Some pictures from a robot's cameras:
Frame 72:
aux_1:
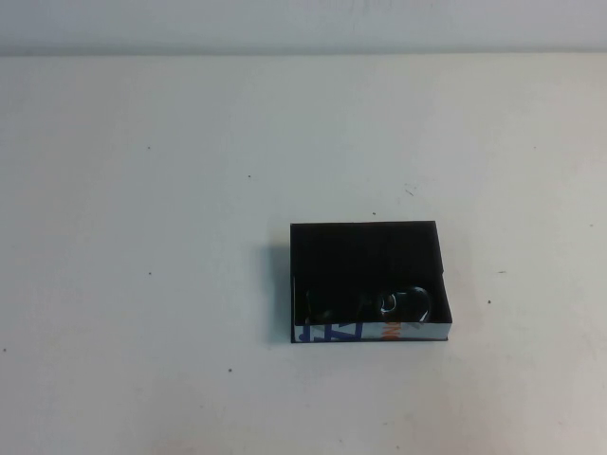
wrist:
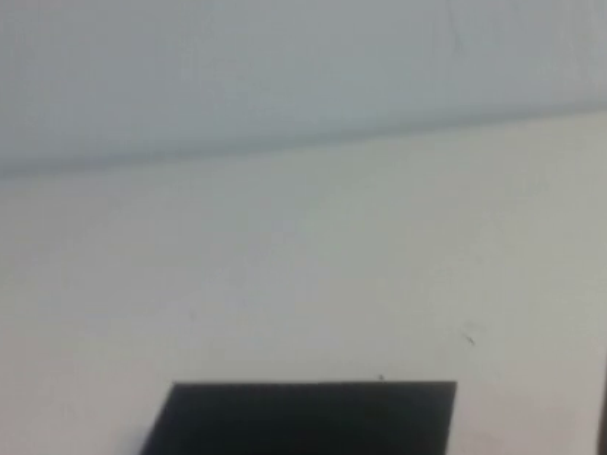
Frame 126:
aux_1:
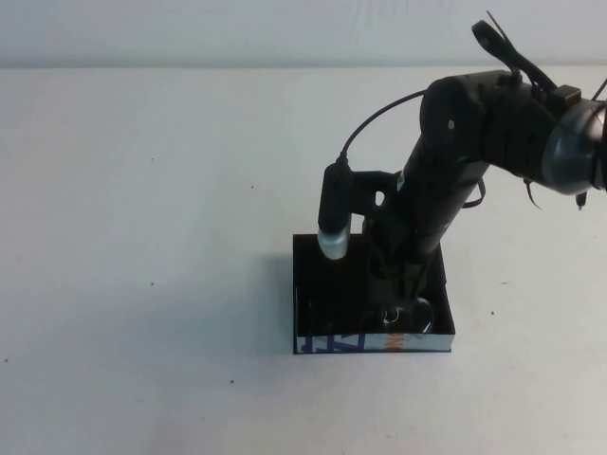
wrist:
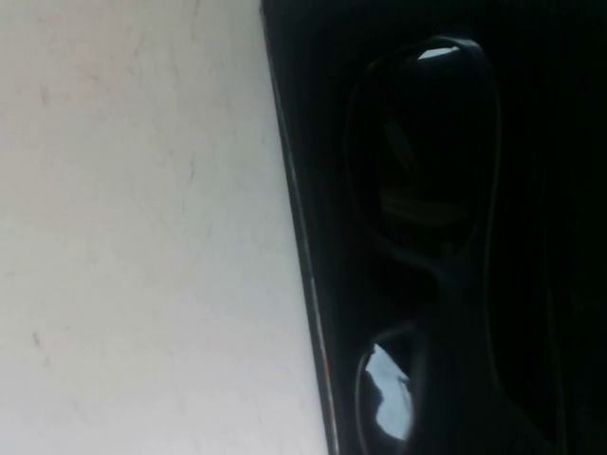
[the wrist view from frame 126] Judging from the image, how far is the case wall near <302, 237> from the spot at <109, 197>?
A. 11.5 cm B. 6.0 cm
B
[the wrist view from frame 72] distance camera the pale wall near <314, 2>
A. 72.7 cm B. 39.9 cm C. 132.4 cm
A
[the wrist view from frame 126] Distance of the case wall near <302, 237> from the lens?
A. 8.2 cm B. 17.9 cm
B
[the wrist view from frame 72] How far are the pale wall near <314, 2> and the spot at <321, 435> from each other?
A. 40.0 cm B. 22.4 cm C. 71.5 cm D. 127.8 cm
A
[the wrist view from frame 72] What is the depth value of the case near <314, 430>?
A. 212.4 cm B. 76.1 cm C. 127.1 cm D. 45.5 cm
D
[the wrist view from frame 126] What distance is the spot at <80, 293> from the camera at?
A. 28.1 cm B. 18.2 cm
B
